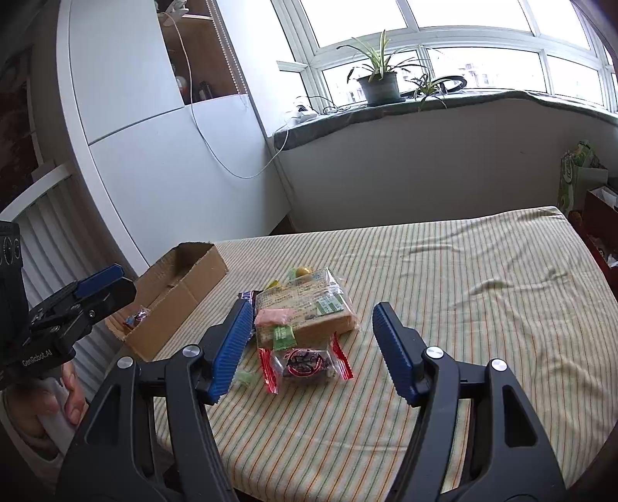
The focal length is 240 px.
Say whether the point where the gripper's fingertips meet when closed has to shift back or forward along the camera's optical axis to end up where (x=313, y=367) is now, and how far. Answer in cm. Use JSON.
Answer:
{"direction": "forward", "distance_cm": 7.2}

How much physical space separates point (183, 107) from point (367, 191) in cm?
65.8

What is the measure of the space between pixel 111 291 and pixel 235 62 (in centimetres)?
91.9

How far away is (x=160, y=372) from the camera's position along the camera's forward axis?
0.06 m

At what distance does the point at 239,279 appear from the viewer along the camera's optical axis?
1.375 ft

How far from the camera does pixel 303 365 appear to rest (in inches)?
8.03

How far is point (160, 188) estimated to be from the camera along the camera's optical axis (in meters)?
0.48

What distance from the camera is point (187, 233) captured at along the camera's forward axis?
0.56 m

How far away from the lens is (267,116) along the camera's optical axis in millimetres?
837

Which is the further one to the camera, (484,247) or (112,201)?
(112,201)

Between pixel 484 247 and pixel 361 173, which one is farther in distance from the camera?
pixel 361 173

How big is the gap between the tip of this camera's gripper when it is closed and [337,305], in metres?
0.13

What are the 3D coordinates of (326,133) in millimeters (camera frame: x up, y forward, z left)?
(375, 744, -55)

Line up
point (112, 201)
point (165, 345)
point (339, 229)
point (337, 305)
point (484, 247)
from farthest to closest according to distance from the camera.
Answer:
point (339, 229)
point (112, 201)
point (165, 345)
point (484, 247)
point (337, 305)

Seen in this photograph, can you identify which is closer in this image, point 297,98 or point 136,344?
point 136,344

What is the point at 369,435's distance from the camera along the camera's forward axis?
0.15 metres

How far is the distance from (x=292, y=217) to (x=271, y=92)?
564 millimetres

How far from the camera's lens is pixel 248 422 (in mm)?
184

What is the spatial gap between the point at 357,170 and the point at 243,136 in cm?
40.9

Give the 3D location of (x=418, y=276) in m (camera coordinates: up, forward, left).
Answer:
(-0.042, 0.287, -0.141)

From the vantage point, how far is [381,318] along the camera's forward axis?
98 millimetres

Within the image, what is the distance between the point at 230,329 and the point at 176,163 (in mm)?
586

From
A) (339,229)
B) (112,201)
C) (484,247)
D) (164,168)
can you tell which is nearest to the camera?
(484,247)

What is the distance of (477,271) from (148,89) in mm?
781

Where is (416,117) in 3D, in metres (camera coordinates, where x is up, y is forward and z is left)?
(0.384, 0.596, -0.322)

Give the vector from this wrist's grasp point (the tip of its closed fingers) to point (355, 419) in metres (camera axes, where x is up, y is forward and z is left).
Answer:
(-0.116, 0.034, -0.038)

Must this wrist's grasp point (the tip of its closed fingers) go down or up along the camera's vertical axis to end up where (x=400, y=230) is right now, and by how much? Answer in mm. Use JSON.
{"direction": "up", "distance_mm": 60}
